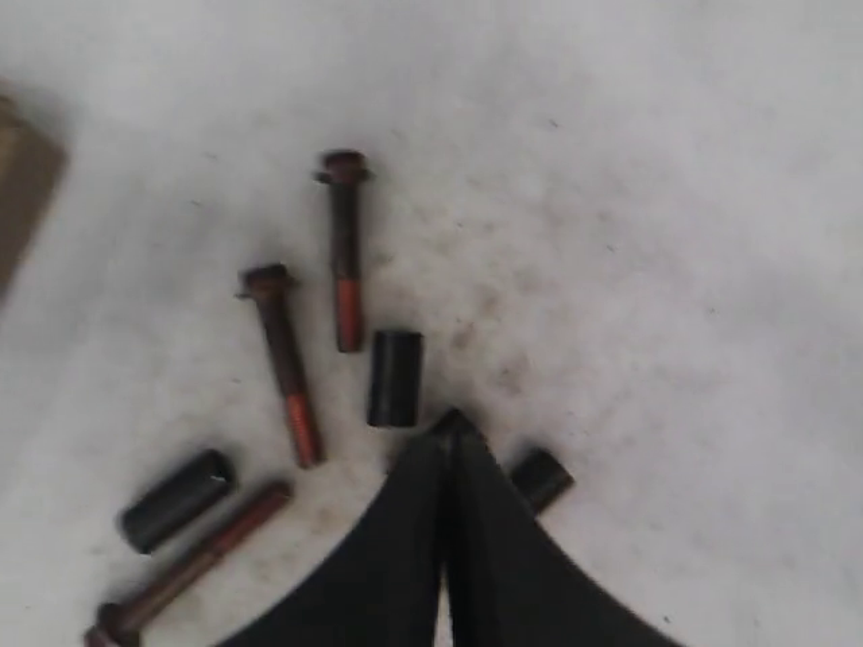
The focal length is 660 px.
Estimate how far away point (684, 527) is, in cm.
24.7
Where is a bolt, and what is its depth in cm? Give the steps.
Location: (345, 171)
Opposite edges: (343, 150), (343, 352)
Size in pixels = 352 − 150 = 202 px
True size ≈ 7.1 cm
Depth = focal length × true size ÷ size in pixels = 660 × 7.1 ÷ 202 = 23.2 cm
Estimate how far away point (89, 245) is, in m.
0.233
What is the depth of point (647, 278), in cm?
25.3
